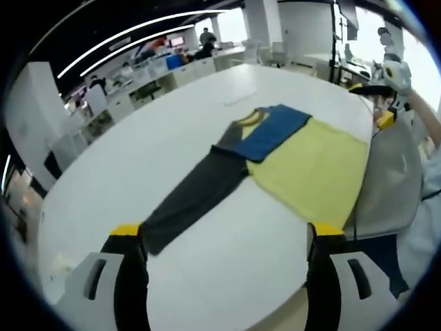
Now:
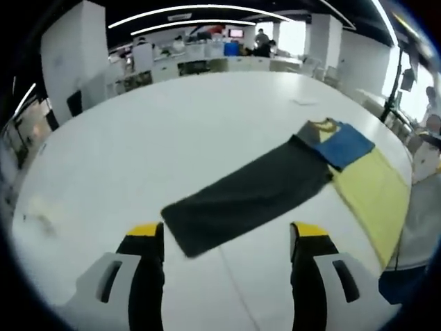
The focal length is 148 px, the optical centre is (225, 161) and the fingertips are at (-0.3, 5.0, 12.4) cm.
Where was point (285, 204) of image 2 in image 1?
[206, 206]
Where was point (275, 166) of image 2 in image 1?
[198, 178]
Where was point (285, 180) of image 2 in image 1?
[205, 188]
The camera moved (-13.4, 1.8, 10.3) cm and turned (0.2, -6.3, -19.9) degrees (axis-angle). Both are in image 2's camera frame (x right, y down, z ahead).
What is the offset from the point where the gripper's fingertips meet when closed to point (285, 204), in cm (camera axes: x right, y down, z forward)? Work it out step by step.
Same point in image 1: (206, 206)
Lens distortion: too large to triangulate
Depth ~ 21.3 cm
Right of the camera ~ 9.5 cm
Down from the camera ~ 6.7 cm
Offset = (right, down, depth) - fingertips = (9.5, 6.7, 21.3) - (-0.3, 5.0, 12.4) = (9.8, 1.7, 8.9) cm
Between the fingers? no
